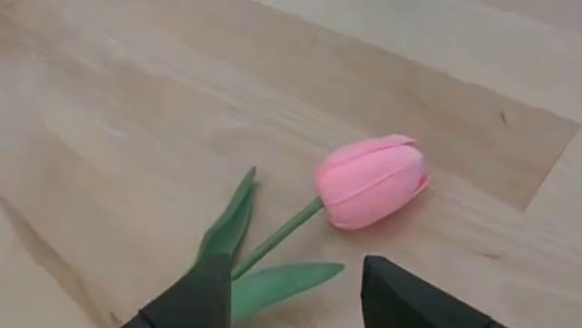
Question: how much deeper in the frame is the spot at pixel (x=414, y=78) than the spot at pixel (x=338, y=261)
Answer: Approx. 4.0 cm

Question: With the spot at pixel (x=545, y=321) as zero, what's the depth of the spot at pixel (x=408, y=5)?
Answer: Approx. 9.3 cm

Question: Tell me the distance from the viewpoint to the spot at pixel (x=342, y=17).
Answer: Approx. 27.8 cm

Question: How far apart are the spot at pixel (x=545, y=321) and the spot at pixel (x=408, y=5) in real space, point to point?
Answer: Approx. 17.2 cm

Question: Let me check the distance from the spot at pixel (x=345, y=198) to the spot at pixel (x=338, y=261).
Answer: Approx. 3.1 cm

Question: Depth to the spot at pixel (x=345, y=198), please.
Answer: Approx. 19.1 cm

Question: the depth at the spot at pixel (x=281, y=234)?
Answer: Approx. 20.3 cm

